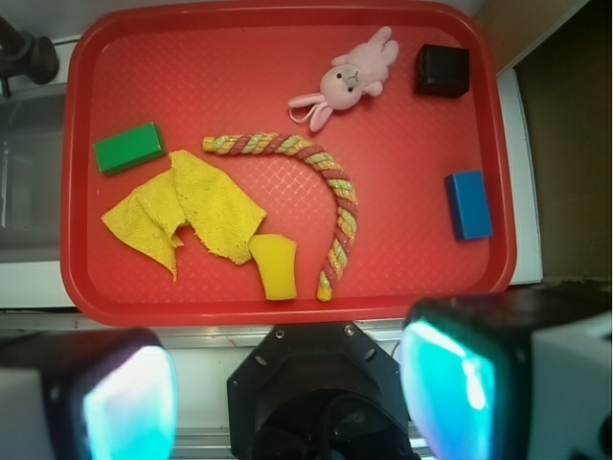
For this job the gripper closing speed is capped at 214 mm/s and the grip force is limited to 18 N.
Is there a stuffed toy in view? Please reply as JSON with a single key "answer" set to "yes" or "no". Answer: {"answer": "yes"}
In this picture, how far from the camera is point x=134, y=93? Roughly is fine. Answer in a sentence. Answer: It's about 11 in away.
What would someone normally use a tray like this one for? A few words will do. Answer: Carrying or holding items
What's the range from the camera to the black block at pixel x=441, y=70? Roughly is fine. Tell me briefly. Answer: Estimated at 11 in.
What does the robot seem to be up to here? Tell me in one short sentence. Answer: It seems to be getting ready to pick up assorted objects from a tray.
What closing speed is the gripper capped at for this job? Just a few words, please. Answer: 214 mm/s
Would you say point x=533, y=21 sits under 6 in away from the camera? Answer: no
What's the depth of point x=97, y=209 in this frame? Roughly is fine. Answer in a sentence. Answer: Its depth is about 11 in.
